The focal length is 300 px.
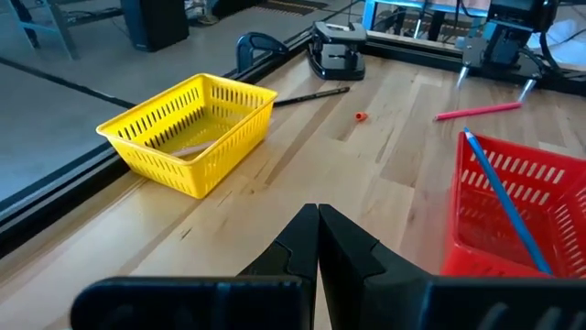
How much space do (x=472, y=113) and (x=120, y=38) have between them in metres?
3.81

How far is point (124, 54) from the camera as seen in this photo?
9.549ft

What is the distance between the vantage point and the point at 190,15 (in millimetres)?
3670

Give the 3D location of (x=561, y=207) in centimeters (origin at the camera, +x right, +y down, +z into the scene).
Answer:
(24.0, 3.6, 26.4)

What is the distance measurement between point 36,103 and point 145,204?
2.60m

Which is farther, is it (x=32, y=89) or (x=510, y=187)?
(x=32, y=89)

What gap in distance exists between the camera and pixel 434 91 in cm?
48.9

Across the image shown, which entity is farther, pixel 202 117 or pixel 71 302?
pixel 202 117

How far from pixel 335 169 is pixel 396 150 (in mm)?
87

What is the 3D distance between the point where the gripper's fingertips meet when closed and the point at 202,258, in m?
0.16

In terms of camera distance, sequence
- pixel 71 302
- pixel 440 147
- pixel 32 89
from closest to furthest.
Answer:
pixel 71 302 → pixel 440 147 → pixel 32 89

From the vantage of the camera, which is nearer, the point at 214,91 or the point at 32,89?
the point at 214,91

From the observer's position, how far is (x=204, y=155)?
0.25 m

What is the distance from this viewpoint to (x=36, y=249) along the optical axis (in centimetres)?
23.0

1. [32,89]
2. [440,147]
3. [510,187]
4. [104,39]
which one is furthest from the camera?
[104,39]

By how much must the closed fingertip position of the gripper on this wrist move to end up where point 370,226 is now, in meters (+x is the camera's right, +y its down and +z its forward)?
(0.057, 0.034, 0.155)

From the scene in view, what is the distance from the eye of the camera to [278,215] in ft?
0.89

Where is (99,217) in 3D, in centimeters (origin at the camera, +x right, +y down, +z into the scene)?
(-17.1, 4.4, 25.8)

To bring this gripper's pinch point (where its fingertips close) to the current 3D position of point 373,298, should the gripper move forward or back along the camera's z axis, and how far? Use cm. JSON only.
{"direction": "back", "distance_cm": 5.5}

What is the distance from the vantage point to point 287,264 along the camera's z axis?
62 mm

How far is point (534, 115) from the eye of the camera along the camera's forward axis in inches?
17.17

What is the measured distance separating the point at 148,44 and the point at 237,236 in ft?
10.73

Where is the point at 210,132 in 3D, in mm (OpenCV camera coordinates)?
(-106, -44, 369)

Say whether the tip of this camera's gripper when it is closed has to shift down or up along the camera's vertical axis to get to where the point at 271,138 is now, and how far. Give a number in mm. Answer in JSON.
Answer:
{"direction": "up", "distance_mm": 54}

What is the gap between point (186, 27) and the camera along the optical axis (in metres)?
3.26

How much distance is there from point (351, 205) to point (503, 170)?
15.1 centimetres

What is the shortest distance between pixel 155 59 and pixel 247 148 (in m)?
3.01
